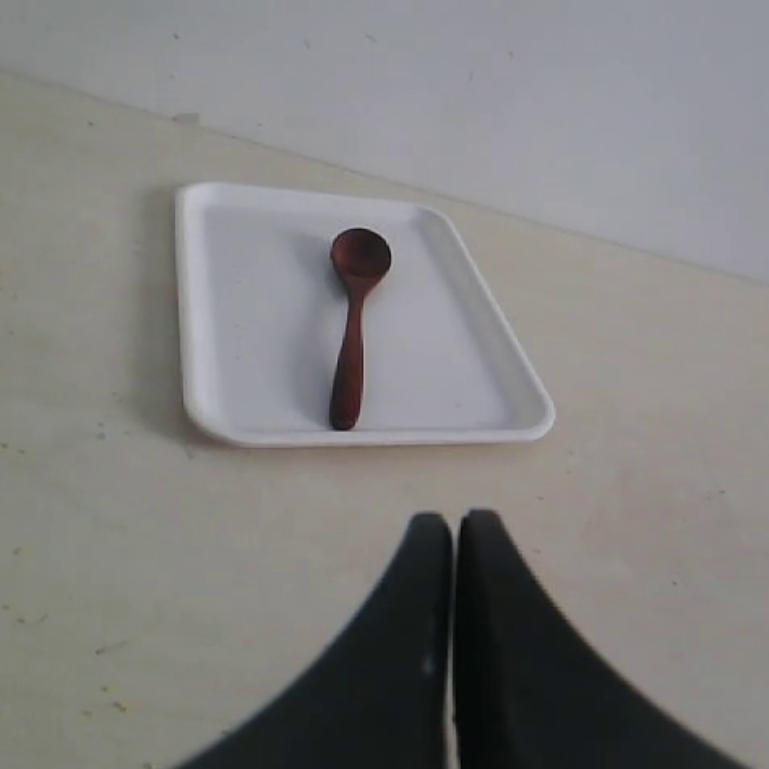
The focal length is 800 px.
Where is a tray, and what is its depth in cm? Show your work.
Location: (450, 373)
Endpoints: (180, 314), (502, 314)
Size in pixels = 502 - 180 = 322 px
Real size: about 19.8 cm
Depth = focal length * real size / size in pixels = 800 * 19.8 / 322 = 49.2 cm
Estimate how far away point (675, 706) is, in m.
0.329
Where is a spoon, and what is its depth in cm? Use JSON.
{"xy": [359, 252], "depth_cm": 52.7}
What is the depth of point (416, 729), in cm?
6.6
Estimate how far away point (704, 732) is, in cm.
32.3
